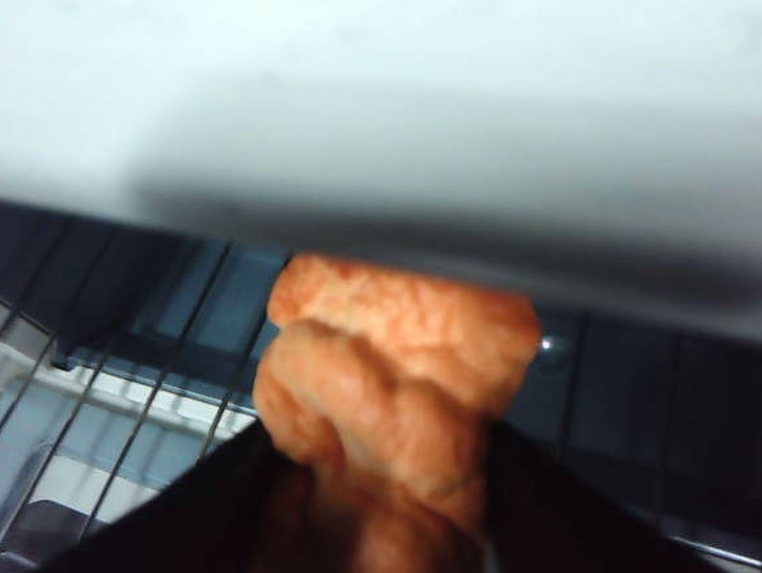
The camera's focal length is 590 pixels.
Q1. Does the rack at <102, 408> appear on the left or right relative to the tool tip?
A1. left

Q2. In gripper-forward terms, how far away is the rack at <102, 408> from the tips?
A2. 0.088 m

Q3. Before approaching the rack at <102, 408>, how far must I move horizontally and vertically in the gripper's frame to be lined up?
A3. left: 0.103 m; down: 0.052 m

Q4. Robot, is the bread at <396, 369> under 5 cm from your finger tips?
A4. yes

